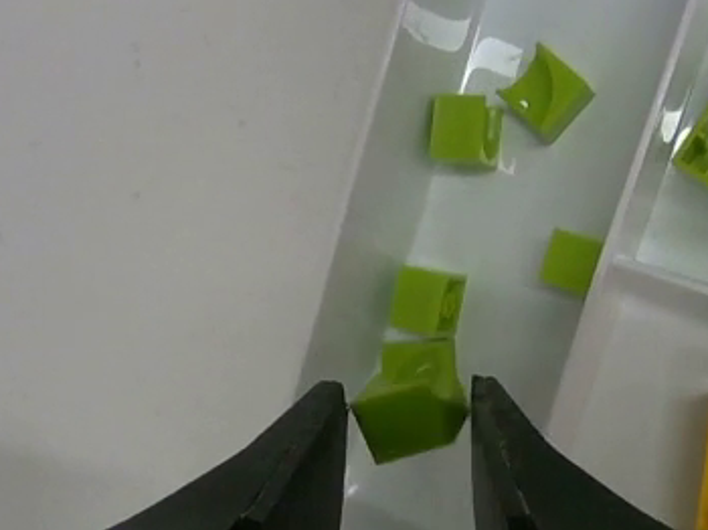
**Question:** Is the small lime green lego at x=549, y=94's width under 3.9 cm?
**Answer:** yes

**Question:** Any idea how far the small lime green lego at x=549, y=94 is from the small square studded green brick at x=573, y=255?
**Answer:** 4 cm

**Question:** What's the distance to the small square studded green brick at x=573, y=255 from the camera position?
**Answer:** 18 cm

